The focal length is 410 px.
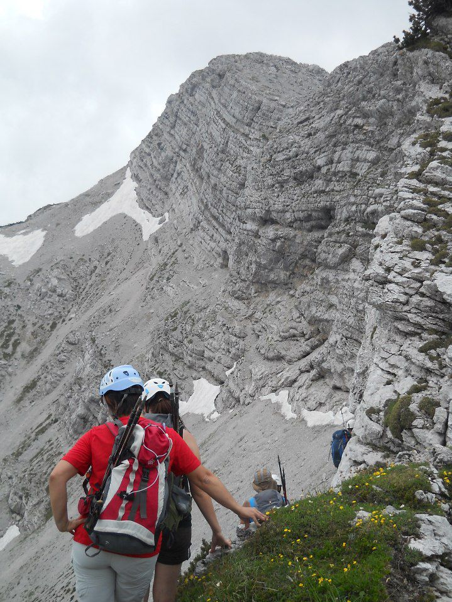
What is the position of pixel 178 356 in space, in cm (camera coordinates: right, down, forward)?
(-506, 593, 4375)

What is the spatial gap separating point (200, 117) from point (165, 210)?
15709 mm

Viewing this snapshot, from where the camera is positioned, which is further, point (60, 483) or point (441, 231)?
point (441, 231)

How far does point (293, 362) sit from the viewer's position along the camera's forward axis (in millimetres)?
31125

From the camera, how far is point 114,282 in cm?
6869

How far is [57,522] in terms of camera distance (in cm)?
416

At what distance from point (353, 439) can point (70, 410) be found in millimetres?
46305

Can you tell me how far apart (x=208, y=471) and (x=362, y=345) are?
1314 centimetres

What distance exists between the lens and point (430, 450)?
346 inches

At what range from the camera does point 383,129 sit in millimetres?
31484

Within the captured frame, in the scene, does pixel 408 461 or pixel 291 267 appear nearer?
pixel 408 461

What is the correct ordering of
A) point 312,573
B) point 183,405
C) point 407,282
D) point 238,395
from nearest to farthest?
point 312,573 < point 407,282 < point 238,395 < point 183,405

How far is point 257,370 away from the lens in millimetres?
33000

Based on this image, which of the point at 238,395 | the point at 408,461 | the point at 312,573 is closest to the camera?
the point at 312,573

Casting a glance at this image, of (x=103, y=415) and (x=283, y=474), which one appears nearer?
(x=283, y=474)

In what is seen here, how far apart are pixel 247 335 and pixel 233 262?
989 cm

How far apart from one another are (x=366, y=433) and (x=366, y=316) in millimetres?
13417

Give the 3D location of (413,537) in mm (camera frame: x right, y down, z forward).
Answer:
(2461, 3105, 5422)

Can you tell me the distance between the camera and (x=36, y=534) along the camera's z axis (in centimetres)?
3812

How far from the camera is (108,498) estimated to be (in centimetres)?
388

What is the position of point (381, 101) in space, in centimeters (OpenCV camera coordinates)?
(1191, -1533, 3166)

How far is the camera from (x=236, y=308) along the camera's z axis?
40875 mm

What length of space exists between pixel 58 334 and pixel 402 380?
218 ft
